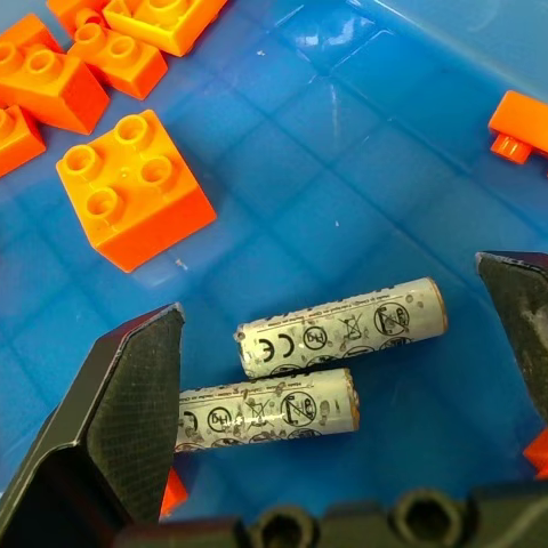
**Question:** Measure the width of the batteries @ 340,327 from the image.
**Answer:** 1.4 centimetres wide.

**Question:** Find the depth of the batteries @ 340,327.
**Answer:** Close to 10.8 centimetres.

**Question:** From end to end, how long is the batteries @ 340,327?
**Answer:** Roughly 5.0 centimetres.

